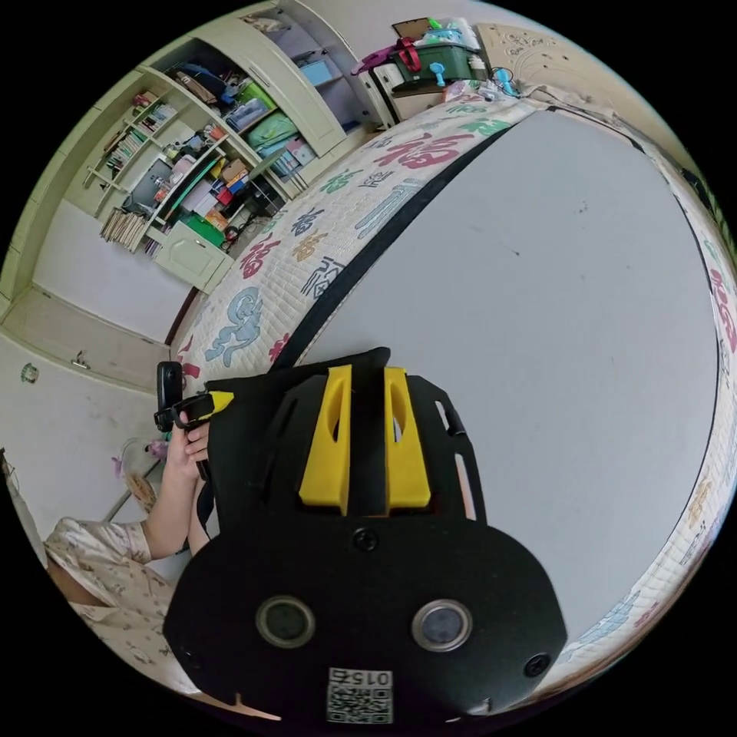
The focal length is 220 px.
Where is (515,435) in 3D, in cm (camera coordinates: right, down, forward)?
(12.5, 5.1, 15.2)

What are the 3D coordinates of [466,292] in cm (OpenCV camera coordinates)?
(10.7, -8.8, 20.7)

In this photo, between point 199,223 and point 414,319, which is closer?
point 414,319

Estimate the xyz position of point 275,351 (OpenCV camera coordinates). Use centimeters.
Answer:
(-14.3, -3.8, 32.9)

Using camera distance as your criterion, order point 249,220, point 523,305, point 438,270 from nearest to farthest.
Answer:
point 523,305, point 438,270, point 249,220

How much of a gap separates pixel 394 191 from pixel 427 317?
0.30 m

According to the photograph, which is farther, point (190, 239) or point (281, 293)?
point (190, 239)

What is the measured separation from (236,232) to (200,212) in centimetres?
61.3

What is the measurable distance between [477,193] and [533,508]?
0.40 metres

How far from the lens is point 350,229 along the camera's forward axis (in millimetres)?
334

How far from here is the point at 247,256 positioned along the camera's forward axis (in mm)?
509

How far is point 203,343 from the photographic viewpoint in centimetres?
46.1

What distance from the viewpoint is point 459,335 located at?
19.9 cm

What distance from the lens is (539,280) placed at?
0.17 m

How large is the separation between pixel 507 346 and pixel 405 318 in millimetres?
109

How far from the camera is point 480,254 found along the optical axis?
21.0 centimetres

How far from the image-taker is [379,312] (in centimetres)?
24.7

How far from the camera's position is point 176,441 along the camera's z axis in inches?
11.37

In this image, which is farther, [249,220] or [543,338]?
[249,220]

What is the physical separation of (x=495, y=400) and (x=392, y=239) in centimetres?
25.1

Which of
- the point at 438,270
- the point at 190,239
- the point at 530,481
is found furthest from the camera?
the point at 190,239

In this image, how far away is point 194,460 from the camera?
309 mm

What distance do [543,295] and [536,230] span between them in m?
0.10
